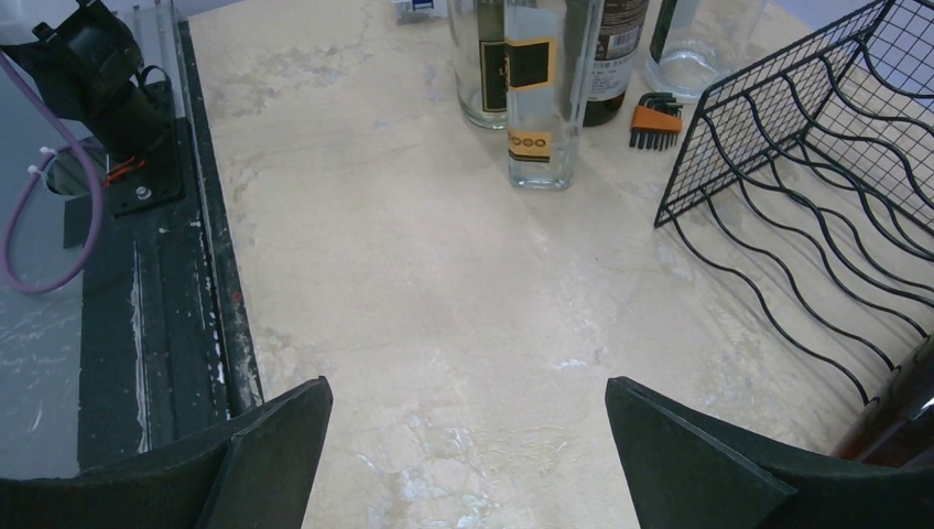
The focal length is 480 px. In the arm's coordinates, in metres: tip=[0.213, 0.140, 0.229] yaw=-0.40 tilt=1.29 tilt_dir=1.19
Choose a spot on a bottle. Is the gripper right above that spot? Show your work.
Bottle: at (553, 27)
Where the gripper would land: (489, 489)
Offset right in the picture ≈ 0.056 m
Offset up in the picture ≈ 0.266 m
Picture right, in the arm's axes = (cos(yaw), sin(yaw)) = (cos(-0.40), sin(-0.40)) = (0.921, -0.389)
Picture up, in the arm's axes = (-sin(yaw), cos(yaw)) = (0.389, 0.921)
Move = offset right · picture right + offset up · picture up = 0.056 · (0.921, -0.389) + 0.266 · (0.389, 0.921) = (0.155, 0.223) m
Goal = tip + move = (0.213, 0.140) + (0.155, 0.223) = (0.368, 0.363) m
Length of the move = √(0.155² + 0.223²) = 0.272 m
Lined up (within 0.02 m)? 0.272 ≥ 0.02, so no
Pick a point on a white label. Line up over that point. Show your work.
White label: at (611, 71)
Where the gripper would land: (489, 489)
Offset right in the picture ≈ 0.127 m
Offset up in the picture ≈ 0.347 m
Picture right, in the arm's axes = (cos(yaw), sin(yaw)) = (cos(-0.40), sin(-0.40)) = (0.921, -0.389)
Picture up, in the arm's axes = (-sin(yaw), cos(yaw)) = (0.389, 0.921)
Move = offset right · picture right + offset up · picture up = 0.127 · (0.921, -0.389) + 0.347 · (0.389, 0.921) = (0.252, 0.270) m
Goal = tip + move = (0.213, 0.140) + (0.252, 0.270) = (0.465, 0.410) m
Length of the move = √(0.252² + 0.270²) = 0.369 m
Already lined up (within 0.02 m)? 0.369 ≥ 0.02, so no
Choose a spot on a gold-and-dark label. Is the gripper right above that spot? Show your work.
Gold-and-dark label: at (530, 54)
Where the gripper would land: (489, 489)
Offset right in the picture ≈ 0.041 m
Offset up in the picture ≈ 0.266 m
Picture right, in the arm's axes = (cos(yaw), sin(yaw)) = (cos(-0.40), sin(-0.40)) = (0.921, -0.389)
Picture up, in the arm's axes = (-sin(yaw), cos(yaw)) = (0.389, 0.921)
Move = offset right · picture right + offset up · picture up = 0.041 · (0.921, -0.389) + 0.266 · (0.389, 0.921) = (0.141, 0.229) m
Goal = tip + move = (0.213, 0.140) + (0.141, 0.229) = (0.354, 0.369) m
Length of the move = √(0.141² + 0.229²) = 0.269 m
Lined up (within 0.02 m)? 0.269 ≥ 0.02, so no
